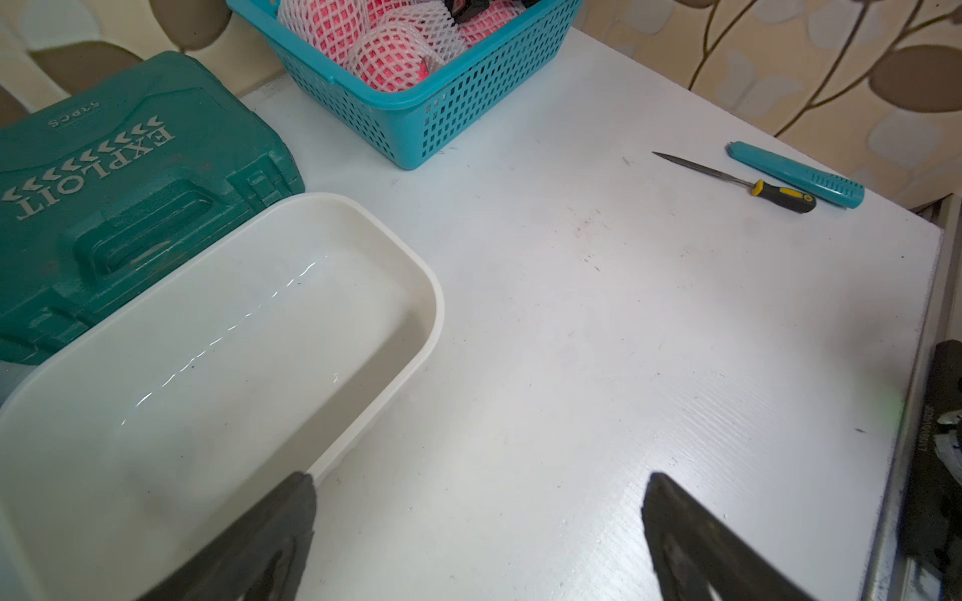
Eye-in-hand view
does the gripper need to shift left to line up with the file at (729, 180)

No

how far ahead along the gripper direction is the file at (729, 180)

33.3 centimeters

